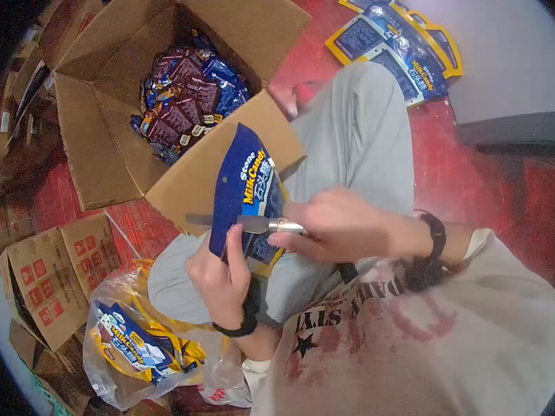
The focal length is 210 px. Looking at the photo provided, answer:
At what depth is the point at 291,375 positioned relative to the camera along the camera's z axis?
0.231 metres

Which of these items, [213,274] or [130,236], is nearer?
[213,274]

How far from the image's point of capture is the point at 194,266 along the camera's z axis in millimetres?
229

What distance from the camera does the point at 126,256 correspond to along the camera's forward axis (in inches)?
24.17

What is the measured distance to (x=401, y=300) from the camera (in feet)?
0.774

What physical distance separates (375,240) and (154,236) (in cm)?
64.2

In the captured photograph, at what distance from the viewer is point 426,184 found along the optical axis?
552 mm

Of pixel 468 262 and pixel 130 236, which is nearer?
pixel 468 262

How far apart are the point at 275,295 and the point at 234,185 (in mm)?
277

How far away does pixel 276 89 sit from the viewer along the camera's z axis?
54.1 cm

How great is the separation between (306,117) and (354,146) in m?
0.128

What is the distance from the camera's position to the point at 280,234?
0.255 metres

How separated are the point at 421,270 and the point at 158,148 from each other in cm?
58.5

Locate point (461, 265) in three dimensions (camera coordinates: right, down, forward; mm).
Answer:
(259, 81, 209)

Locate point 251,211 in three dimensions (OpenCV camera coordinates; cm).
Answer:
(-3.5, 0.5, 29.4)

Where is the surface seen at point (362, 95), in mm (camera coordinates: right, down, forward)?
(130, -180, 285)

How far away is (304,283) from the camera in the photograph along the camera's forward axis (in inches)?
17.59

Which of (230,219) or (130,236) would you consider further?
(130,236)

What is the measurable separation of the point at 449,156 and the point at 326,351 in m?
0.684

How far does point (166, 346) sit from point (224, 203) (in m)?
0.440

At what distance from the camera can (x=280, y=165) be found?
0.386 meters
